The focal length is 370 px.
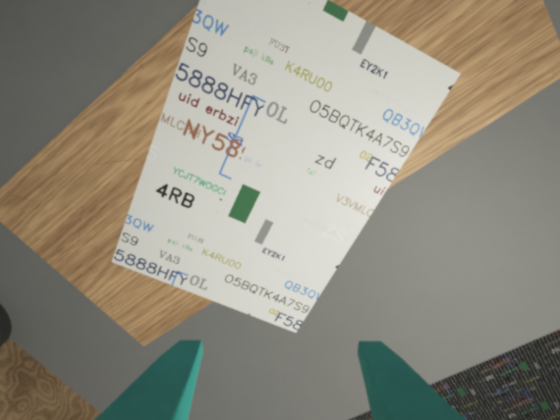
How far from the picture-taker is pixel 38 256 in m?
0.368

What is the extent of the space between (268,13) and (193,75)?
0.251 feet

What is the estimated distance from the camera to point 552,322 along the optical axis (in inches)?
15.77

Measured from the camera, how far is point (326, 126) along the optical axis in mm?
318

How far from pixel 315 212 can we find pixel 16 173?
279 mm

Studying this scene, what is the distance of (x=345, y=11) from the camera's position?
285mm

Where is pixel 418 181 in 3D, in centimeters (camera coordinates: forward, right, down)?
(33.8, 12.6, -2.6)

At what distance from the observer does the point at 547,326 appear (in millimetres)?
403

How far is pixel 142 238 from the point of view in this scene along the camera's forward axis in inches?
14.16

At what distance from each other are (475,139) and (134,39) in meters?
0.297

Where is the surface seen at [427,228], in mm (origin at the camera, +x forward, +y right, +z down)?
(357, 143, 18)

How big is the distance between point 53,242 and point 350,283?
303 mm

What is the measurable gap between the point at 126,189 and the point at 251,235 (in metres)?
0.124

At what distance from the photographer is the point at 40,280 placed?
1.243ft

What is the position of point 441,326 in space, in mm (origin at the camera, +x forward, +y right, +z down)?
(402, 177, 128)

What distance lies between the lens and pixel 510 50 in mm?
296

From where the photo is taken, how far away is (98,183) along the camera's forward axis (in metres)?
0.337

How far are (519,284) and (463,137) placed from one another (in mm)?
175
